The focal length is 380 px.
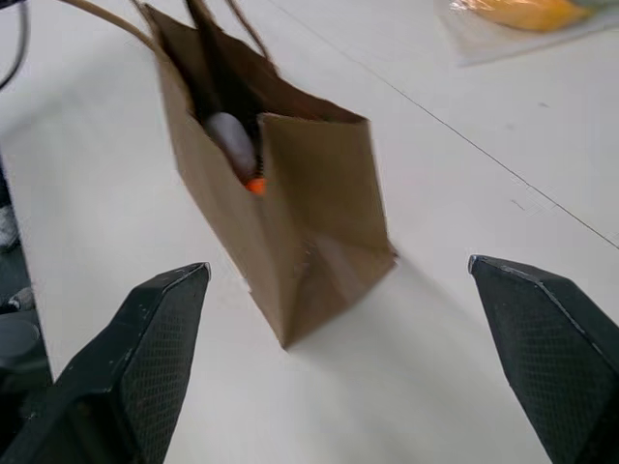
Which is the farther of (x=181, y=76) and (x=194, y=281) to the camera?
(x=181, y=76)

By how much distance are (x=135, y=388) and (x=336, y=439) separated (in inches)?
6.88

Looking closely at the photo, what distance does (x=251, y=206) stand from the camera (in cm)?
16.4

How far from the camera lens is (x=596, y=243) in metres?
0.259

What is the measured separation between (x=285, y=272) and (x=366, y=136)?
0.258 feet

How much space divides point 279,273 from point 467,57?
32.9cm

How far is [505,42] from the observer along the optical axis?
39.0cm

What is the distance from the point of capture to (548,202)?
280 millimetres

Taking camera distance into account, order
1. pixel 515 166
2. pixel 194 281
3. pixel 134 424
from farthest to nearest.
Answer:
pixel 515 166
pixel 194 281
pixel 134 424

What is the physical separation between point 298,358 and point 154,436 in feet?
0.565

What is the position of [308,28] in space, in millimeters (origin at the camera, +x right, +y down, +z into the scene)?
(3, -242, 444)

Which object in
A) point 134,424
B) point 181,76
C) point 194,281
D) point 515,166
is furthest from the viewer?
point 515,166

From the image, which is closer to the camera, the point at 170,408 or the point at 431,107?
the point at 170,408

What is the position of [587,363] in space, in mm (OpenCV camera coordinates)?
(46, 21, 61)

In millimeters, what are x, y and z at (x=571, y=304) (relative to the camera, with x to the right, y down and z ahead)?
(47, 13, 67)

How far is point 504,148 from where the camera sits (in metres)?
0.313

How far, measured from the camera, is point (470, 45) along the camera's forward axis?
1.292 ft

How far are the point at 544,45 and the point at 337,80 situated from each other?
21.1cm

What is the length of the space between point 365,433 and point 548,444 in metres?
0.150

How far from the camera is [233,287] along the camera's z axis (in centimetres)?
26.1

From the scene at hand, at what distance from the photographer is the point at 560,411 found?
0.068m

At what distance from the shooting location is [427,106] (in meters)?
0.353

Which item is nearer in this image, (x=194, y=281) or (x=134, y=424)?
(x=134, y=424)
